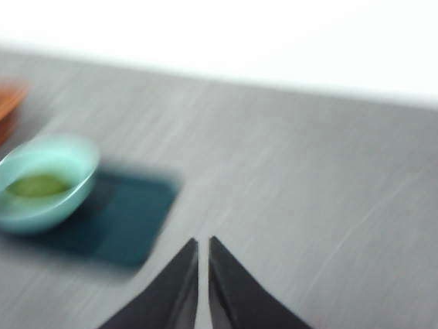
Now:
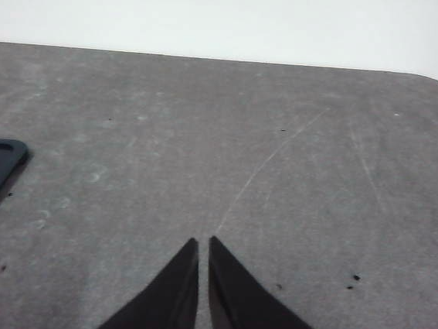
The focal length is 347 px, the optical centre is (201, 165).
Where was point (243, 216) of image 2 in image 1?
[337, 271]
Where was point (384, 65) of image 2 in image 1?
out of view
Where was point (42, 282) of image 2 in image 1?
hidden
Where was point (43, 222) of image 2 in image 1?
hidden
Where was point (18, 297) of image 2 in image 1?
hidden
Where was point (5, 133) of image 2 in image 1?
[156, 169]
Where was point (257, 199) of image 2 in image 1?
[351, 256]
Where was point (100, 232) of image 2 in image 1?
hidden
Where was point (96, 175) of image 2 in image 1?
[222, 216]
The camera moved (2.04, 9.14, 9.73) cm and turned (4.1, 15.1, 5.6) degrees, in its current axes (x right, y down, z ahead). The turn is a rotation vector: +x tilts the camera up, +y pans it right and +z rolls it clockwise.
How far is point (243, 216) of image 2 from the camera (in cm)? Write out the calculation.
Same point in image 1: (337, 271)
Lens distortion: small
Corrected for the turn = (337, 271) rotated by (-4.1, -15.1, -5.6) degrees = (251, 282)
Parallax in y = 282 − 216 = 66 px
Pixels from centre = 282 − 165 = 117 px
Depth = (focal length × move down − pixels from centre × move ahead) ÷ parallax = (347 × 9.14 − 117 × 9.73) ÷ 66 = (3171.58 − 1138.41) ÷ 66 = 2033.17 ÷ 66 = 30.8 cm
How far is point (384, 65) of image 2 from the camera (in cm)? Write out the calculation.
Same point in image 1: out of view, so can't triangulate
Estimated depth ≈ 67.2 cm
